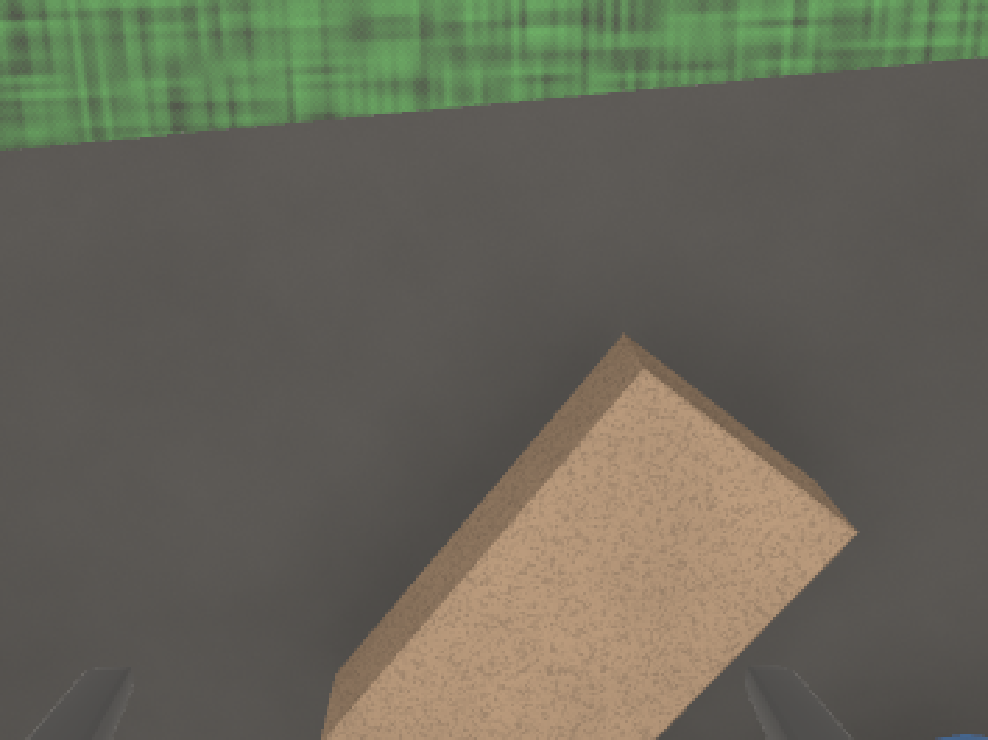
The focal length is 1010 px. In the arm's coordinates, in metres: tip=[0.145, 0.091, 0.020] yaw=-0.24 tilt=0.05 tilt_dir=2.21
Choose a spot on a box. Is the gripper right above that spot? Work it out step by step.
Box: at (579, 610)
Going straight down, the gripper lands at: (452, 448)
Error right in the image ~ 0.029 m
Error up in the image ~ -0.028 m
Image right, in the arm's axes = (cos(yaw), sin(yaw)) = (cos(-0.24), sin(-0.24)) = (0.971, -0.238)
Image up, in the arm's axes = (-sin(yaw), cos(yaw)) = (0.238, 0.971)
Move = error right * image right + error up * image up = 0.029 * (0.971, -0.238) + (-0.028) * (0.238, 0.971) = (0.021, -0.034) m
New position = tip + move = (0.145, 0.091) + (0.021, -0.034) = (0.166, 0.057) m
Length of the move = sqrt(0.021**2 + (-0.034)**2) = 0.040 m
Lined up (within 0.02 m)? 0.040 >= 0.02, so no
